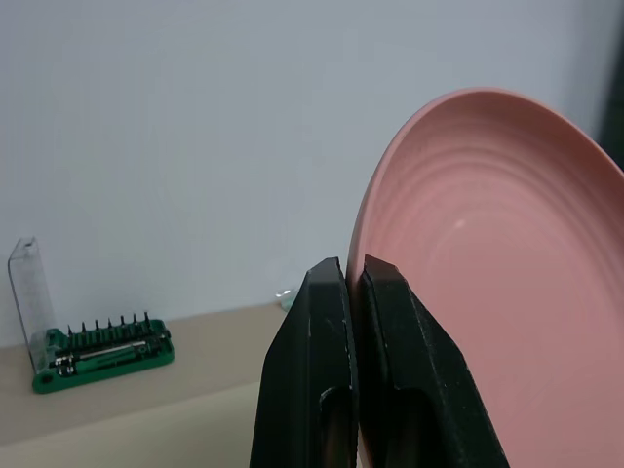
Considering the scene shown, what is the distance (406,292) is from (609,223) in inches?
6.45

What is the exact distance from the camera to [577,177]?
178 mm

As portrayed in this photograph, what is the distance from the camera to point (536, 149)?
171mm

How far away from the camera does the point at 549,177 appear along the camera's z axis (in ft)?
0.576

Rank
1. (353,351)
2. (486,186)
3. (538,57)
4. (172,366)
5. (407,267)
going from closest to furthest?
(353,351), (407,267), (486,186), (172,366), (538,57)

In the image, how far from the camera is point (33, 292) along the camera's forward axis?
48.4 cm

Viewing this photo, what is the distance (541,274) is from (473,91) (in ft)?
0.273

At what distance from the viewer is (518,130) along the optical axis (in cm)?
16.3

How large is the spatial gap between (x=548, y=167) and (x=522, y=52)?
0.784 metres

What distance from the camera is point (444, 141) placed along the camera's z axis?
145 millimetres

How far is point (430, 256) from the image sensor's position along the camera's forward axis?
5.39 inches

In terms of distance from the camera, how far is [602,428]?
0.144m

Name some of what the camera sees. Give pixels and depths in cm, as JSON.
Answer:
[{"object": "green bit case", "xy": [101, 347], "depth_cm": 49.1}]

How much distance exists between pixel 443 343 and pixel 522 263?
11.4 centimetres

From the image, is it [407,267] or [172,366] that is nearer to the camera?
[407,267]

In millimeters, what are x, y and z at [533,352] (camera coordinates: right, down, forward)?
(85, 45, 146)

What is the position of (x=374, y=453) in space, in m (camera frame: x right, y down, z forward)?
(0.011, 0.039, 0.068)

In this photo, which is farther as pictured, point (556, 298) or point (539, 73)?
point (539, 73)
